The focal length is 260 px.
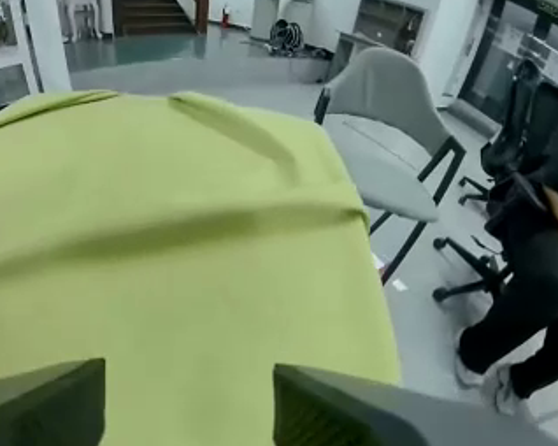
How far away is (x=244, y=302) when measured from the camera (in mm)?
202

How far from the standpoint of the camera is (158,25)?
3.223m

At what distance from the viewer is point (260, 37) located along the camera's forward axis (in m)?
3.856

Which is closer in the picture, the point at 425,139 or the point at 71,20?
the point at 425,139

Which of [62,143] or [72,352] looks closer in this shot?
[72,352]

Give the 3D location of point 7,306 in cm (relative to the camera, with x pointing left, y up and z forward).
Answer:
(20.4, -6.5, 12.7)

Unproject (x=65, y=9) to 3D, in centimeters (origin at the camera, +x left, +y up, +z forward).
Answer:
(250.5, 297.9, 220.9)

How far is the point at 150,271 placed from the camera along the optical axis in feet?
0.638

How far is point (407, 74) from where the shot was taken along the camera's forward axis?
3.092 feet

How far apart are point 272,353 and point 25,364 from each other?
18.1cm

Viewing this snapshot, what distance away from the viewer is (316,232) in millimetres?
281

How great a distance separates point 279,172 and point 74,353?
29.6 cm

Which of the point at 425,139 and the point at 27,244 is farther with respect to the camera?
the point at 425,139

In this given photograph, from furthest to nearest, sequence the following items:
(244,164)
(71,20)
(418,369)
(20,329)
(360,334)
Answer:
1. (71,20)
2. (418,369)
3. (244,164)
4. (360,334)
5. (20,329)

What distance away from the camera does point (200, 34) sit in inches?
136.86

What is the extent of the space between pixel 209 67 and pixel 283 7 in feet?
7.293

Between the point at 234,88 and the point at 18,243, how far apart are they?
111.42 inches

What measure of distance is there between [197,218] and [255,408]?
0.170 metres

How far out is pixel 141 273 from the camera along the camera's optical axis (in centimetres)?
19.0

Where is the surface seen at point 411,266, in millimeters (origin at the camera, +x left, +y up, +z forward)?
(-675, -205, 1357)

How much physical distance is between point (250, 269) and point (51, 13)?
2.138 metres

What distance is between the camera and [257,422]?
15.2 centimetres

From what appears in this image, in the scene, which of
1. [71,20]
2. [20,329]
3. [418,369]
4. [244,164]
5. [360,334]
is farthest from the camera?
[71,20]
